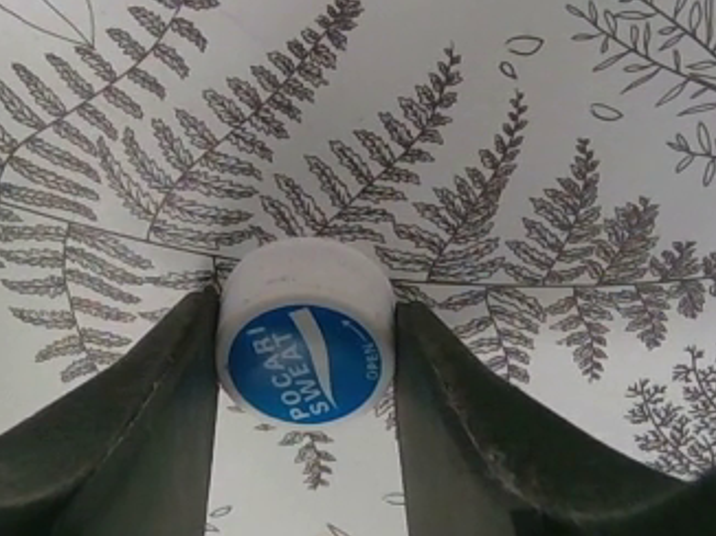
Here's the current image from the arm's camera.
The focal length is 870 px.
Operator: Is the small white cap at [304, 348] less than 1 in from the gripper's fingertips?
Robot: Yep.
